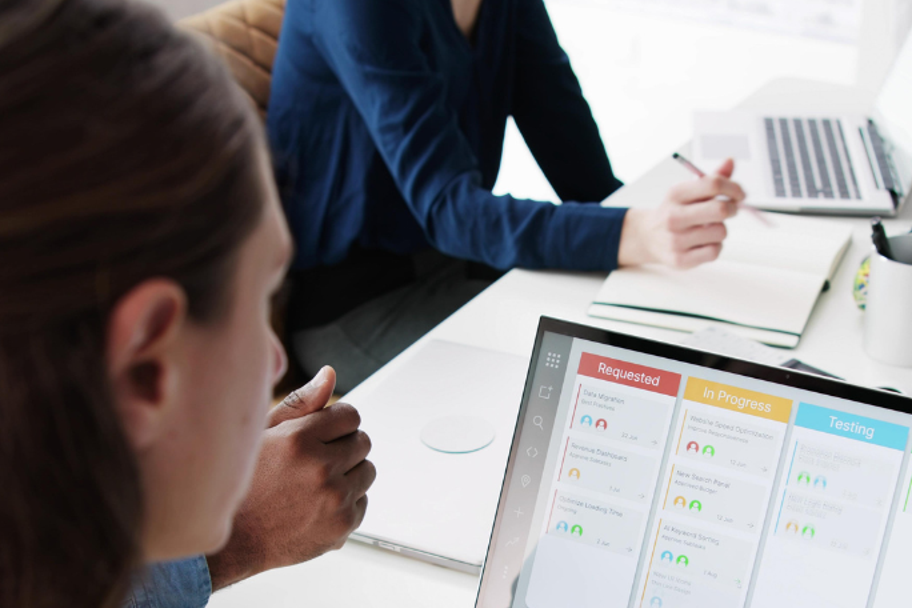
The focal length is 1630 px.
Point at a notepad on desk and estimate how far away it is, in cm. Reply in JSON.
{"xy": [736, 282], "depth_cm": 158.7}
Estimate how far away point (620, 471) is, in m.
1.039
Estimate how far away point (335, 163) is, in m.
1.854
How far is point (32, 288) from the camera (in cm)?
63.2
